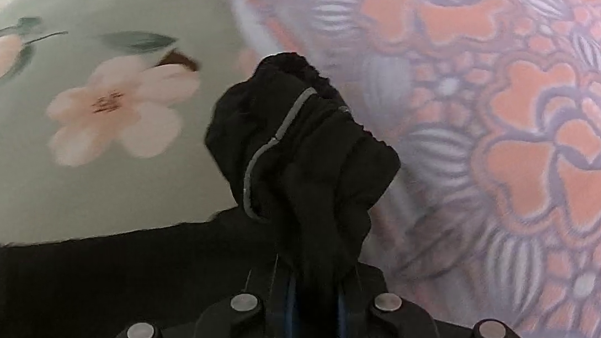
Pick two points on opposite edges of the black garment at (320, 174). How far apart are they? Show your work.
Physical size: about 4.6 cm
Endpoints: (251, 216), (379, 140)
Apparent size = sqrt((379 - 251)^2 + (216 - 140)^2) = 149 px
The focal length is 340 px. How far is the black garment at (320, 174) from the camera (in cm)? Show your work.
Depth = focal length * physical size / apparent size = 340 * 4.6 / 149 = 10.5 cm
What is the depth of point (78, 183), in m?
0.310
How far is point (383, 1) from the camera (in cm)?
17.0
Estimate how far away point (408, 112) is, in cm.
14.5
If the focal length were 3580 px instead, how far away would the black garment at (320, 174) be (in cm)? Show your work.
Depth = focal length * physical size / apparent size = 3580 * 4.6 / 149 = 110.5 cm
